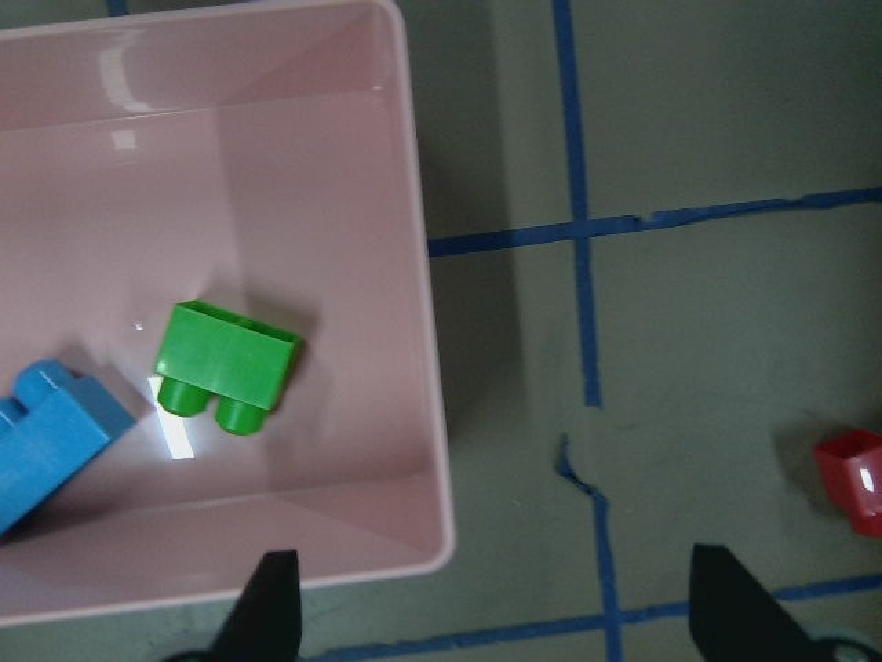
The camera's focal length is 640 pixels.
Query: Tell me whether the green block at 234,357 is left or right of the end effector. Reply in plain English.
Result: To center on the green block at 234,357, the arm must translate left.
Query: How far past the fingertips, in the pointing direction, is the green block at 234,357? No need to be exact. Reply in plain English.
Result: Ignoring sideways offset, the green block at 234,357 is ahead of the fingertips along the approach axis by 17 cm.
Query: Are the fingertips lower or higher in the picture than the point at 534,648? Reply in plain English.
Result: In the picture, the fingertips appear higher than the point at 534,648.
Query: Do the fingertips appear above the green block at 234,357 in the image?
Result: No.
